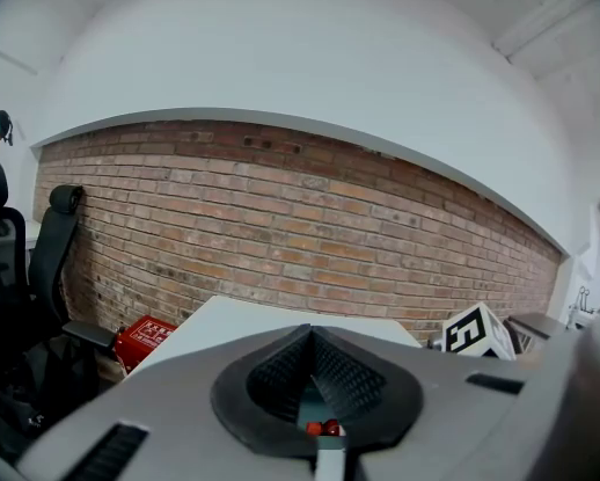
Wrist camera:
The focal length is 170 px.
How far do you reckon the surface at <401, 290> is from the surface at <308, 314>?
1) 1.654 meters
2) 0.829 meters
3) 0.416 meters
3) 0.416 meters
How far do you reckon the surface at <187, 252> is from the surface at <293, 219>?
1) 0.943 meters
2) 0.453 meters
2) 0.453 meters
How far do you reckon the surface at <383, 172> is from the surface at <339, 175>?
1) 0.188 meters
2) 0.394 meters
1) 0.188 meters
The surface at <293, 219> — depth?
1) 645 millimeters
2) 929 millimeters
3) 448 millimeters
1) 645 millimeters
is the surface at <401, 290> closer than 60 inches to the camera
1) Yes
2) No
1) Yes
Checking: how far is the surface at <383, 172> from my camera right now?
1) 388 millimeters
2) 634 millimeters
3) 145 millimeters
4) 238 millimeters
2) 634 millimeters
